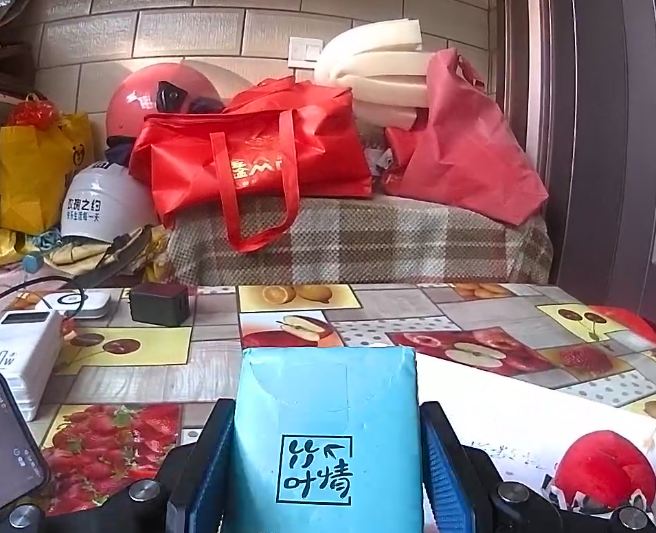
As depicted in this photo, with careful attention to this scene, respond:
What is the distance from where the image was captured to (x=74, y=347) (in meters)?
0.376

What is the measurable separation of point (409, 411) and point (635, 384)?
41.7cm

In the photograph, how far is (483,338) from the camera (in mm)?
476

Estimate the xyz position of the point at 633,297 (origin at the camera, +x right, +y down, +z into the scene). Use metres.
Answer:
(0.686, 0.051, 0.769)

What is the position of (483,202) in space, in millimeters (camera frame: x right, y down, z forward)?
(283, -122, 733)

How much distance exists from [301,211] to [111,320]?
0.370 m

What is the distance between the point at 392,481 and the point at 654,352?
0.548 metres

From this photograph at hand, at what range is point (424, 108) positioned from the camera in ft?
2.682

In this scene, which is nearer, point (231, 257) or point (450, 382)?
point (450, 382)

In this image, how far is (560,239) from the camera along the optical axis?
0.809 m

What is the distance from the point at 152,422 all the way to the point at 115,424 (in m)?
0.029

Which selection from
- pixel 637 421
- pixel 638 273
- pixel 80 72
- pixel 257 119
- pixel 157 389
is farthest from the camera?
pixel 80 72

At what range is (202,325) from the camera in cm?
46.5

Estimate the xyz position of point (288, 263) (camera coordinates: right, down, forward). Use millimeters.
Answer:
(-68, -6, 726)

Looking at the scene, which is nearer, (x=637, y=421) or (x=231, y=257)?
(x=637, y=421)

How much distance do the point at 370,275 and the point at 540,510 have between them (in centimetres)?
69.3

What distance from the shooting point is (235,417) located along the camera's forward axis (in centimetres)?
10.2

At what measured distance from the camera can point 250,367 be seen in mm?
112

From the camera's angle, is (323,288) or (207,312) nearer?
(207,312)

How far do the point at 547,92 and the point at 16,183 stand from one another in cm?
112.8

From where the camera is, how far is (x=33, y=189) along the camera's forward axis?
67.1cm

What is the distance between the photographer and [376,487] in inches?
3.45

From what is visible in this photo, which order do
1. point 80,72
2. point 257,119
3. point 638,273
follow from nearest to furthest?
point 257,119 < point 638,273 < point 80,72
